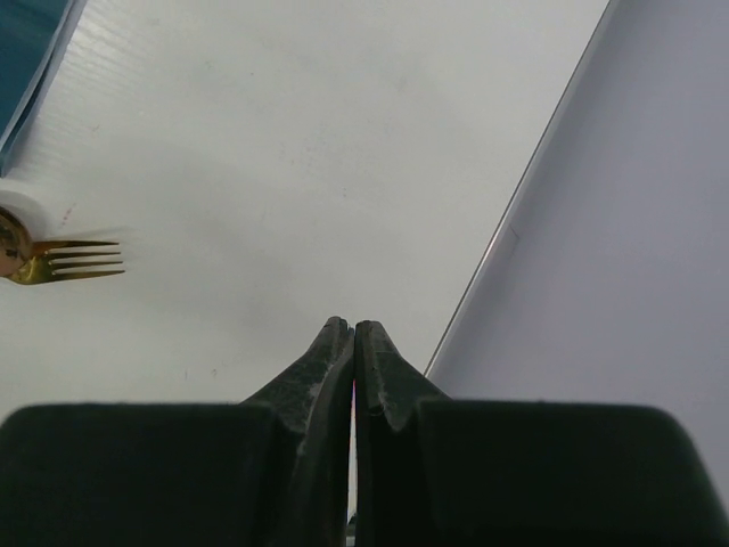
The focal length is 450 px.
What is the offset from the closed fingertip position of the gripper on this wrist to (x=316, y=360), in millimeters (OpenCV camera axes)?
(-8, 2, -48)

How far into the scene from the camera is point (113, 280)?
26.4 centimetres

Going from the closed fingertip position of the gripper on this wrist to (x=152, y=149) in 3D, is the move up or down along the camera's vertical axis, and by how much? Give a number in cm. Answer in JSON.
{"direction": "up", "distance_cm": 8.7}

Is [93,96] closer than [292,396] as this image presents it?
No

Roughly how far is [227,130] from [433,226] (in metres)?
0.175

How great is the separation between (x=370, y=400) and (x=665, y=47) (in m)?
0.437

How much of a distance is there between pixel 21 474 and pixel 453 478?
0.094 feet

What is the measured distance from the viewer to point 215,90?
0.260 metres

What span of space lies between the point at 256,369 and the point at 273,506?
30.5cm

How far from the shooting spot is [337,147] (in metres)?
0.305

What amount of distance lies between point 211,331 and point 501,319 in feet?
0.849

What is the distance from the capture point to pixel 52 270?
9.70 inches

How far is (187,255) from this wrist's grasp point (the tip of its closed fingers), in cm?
17.1

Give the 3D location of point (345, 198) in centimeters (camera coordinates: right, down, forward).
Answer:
(-1.1, -5.1, 32.0)

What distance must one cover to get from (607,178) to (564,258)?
7.5 cm

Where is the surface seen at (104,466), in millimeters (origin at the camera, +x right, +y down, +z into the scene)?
(-17, 13, 30)

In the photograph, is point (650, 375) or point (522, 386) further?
point (522, 386)

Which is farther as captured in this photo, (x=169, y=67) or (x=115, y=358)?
(x=115, y=358)

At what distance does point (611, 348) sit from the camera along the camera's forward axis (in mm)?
329

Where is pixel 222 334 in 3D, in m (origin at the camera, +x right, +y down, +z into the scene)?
(-0.095, 0.044, 0.306)

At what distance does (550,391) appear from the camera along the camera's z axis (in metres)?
0.356

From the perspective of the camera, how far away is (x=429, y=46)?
1.035 ft

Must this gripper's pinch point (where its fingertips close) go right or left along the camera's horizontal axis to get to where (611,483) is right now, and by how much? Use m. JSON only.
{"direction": "right", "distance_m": 0.019}

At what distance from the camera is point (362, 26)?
0.947ft

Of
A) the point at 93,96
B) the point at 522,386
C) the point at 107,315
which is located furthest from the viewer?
the point at 522,386

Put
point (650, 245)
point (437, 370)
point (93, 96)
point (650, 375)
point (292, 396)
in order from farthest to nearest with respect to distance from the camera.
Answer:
1. point (437, 370)
2. point (650, 245)
3. point (650, 375)
4. point (93, 96)
5. point (292, 396)

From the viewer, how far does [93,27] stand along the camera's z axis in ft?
0.737
